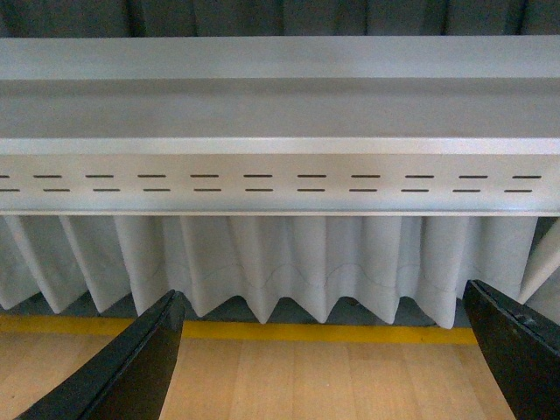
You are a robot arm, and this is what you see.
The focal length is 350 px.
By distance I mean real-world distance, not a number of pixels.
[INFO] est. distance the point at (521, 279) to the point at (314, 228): 16.6 inches
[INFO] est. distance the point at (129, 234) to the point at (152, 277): 4.2 inches
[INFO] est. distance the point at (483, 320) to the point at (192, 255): 26.8 inches
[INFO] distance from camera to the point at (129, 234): 28.1 inches
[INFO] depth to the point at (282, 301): 31.8 inches
